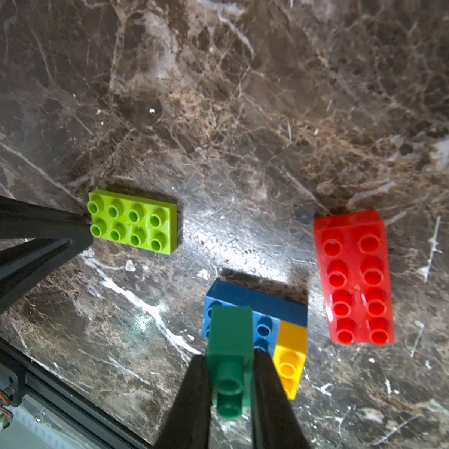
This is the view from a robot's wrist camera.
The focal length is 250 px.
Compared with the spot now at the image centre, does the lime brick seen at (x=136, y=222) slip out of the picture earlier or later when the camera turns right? Earlier.
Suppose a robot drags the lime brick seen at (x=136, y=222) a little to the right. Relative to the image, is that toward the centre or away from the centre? Toward the centre.
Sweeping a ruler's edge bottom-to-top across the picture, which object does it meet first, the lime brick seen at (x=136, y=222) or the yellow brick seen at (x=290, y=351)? The yellow brick.
